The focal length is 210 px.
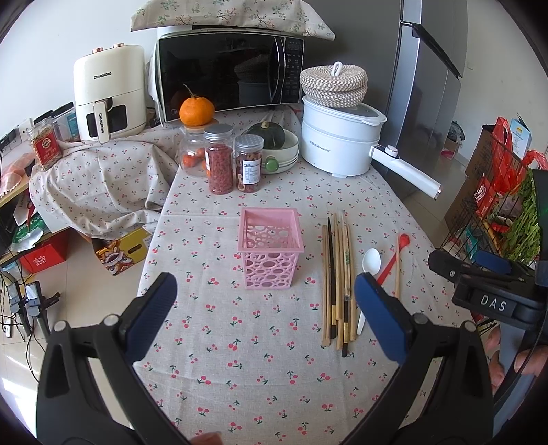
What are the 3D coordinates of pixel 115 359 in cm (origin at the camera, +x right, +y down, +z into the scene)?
(-5.0, 4.5, 4.2)

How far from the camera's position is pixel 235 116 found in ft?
1.99

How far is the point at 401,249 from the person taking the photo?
1.236 feet

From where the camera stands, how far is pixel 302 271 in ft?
1.10

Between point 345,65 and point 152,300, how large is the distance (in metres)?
0.62

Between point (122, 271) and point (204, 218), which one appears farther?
point (122, 271)

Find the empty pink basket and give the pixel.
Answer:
(270, 248)

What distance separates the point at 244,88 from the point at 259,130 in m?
0.18

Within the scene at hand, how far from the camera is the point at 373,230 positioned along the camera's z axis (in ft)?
1.36

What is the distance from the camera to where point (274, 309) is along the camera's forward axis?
0.28 m

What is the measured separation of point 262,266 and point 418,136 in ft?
2.64

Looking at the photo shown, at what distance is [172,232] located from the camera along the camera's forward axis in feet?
1.20

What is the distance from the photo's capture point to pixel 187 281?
11.91 inches

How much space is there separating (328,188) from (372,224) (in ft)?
0.47

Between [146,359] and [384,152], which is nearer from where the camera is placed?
[146,359]

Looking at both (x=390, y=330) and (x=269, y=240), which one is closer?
(x=390, y=330)

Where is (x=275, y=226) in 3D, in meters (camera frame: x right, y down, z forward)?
(0.001, 0.006, 0.305)

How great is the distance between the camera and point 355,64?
54.3cm
